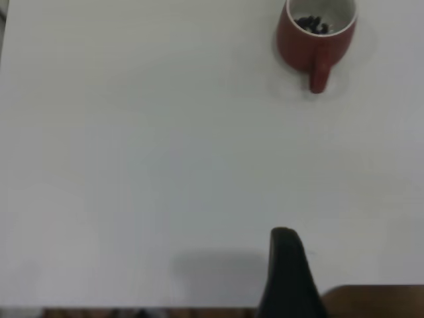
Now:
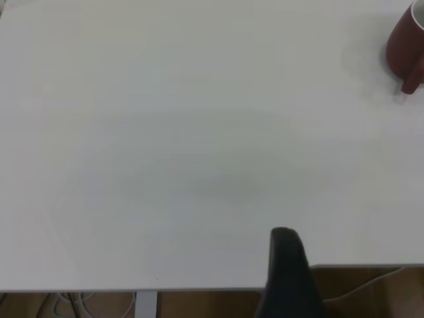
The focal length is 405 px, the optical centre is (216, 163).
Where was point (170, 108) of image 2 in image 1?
[192, 116]
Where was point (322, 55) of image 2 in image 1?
[356, 49]
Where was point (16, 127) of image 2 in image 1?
[40, 140]
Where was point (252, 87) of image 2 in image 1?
[278, 90]
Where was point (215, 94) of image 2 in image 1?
[239, 98]
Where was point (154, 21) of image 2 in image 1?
[172, 10]
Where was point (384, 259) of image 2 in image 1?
[408, 280]
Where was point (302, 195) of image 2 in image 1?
[328, 213]
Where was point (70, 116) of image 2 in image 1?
[92, 126]
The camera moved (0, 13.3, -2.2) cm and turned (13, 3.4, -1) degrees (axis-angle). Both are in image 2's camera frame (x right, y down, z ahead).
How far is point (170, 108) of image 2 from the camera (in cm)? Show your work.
Match in image 1: (192, 116)
Lens distortion: small
Without the rotation = (192, 116) rotated by (-13, -3.4, 1) degrees = (168, 208)
Parallax in y = 208 - 108 = 100 px
Pixels from centre = 208 - 163 = 45 px
Depth = (focal length * move down - pixels from centre * move ahead) / parallax = (405 * 13.3 - 45 * (-2.2)) / 100 = (5386.5 - (-99)) / 100 = 5485.5 / 100 = 54.9 cm
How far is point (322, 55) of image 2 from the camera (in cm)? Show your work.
Match in image 1: (356, 49)
Lens distortion: small
Without the rotation = (356, 49) rotated by (-13, -3.4, 1) degrees = (326, 147)
Parallax in y = 147 - 55 = 92 px
Pixels from centre = 147 - 163 = -16 px
Depth = (focal length * move down - pixels from centre * move ahead) / parallax = (405 * 13.3 - (-16) * (-2.2)) / 92 = (5386.5 - 35.2) / 92 = 5351.3 / 92 = 58.2 cm
